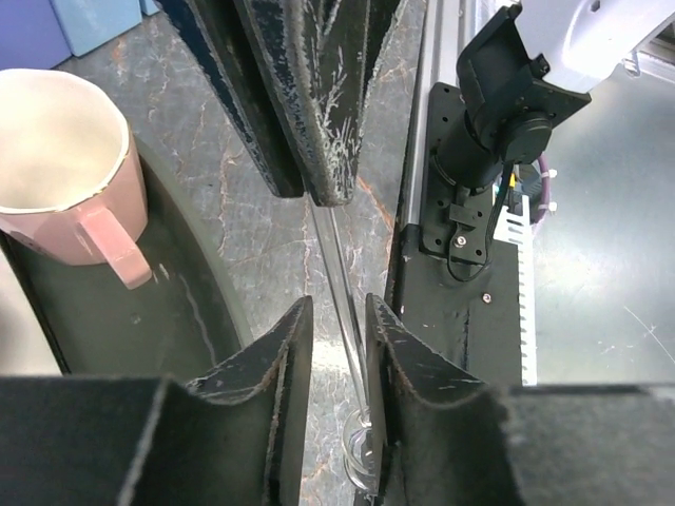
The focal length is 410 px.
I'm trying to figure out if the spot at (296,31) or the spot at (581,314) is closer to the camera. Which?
spot at (296,31)
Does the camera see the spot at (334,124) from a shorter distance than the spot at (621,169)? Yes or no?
Yes
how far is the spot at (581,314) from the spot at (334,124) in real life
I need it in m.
0.384
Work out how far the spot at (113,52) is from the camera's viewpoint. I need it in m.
0.358
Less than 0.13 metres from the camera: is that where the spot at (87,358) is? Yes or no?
No
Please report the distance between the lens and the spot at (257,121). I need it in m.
0.089
